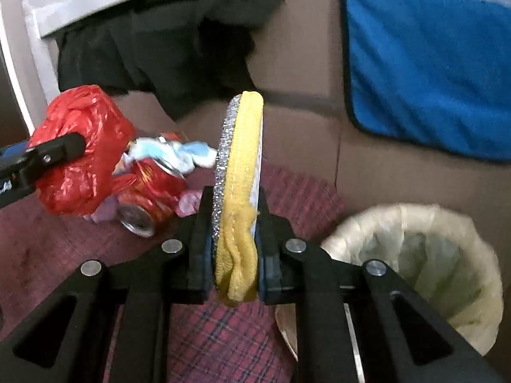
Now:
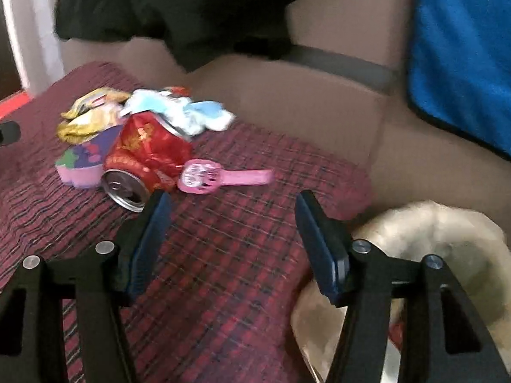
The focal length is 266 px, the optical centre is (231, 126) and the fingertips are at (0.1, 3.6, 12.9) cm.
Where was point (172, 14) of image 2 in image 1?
[157, 75]
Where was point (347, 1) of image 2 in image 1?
[292, 47]
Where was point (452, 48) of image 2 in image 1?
[383, 73]
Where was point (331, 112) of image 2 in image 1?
[295, 139]
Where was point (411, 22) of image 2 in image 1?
[345, 56]
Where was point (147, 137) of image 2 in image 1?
[149, 177]
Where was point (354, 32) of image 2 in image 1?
[301, 72]
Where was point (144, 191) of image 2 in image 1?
[150, 220]
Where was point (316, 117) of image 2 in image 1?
[284, 145]
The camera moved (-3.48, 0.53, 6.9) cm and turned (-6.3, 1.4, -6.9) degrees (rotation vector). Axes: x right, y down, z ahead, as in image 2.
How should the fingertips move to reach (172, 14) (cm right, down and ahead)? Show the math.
In image 1: (157, 75)
Lens distortion: too large to triangulate
Depth by eye: about 28.3 cm
Right of the camera: about -6.8 cm
Down from the camera: about -12.9 cm
From the fingertips = (right, down, depth) - fingertips = (-6.8, -12.9, 28.3) - (0.1, 3.6, 12.9) = (-6.9, -16.5, 15.4) cm
Between the fingers? no
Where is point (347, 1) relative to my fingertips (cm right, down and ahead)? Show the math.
In image 1: (292, 47)
Lens distortion: too large to triangulate
Depth by eye: about 21.8 cm
Right of the camera: about 11.2 cm
Down from the camera: about -12.0 cm
From the fingertips = (right, down, depth) - fingertips = (11.2, -12.0, 21.8) - (0.1, 3.6, 12.9) = (11.1, -15.6, 8.9) cm
Between the fingers? no
